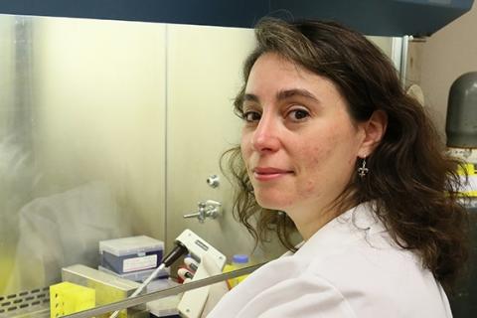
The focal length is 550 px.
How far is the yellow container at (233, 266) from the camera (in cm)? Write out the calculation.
Endpoints: (233, 255), (233, 287)
Real span ≈ 9.3 cm
Apparent span = 287 - 255 = 32 px
Distance = focal length × real span / apparent span = 550 × 9.3 / 32 = 159.8 cm
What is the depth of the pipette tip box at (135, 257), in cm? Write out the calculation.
Endpoints: (99, 257), (164, 249)
Real span ≈ 17.2 cm
Apparent span = √((164 - 99)² + (257 - 249)²) = 65 px
Distance = focal length × real span / apparent span = 550 × 17.2 / 65 = 145.5 cm
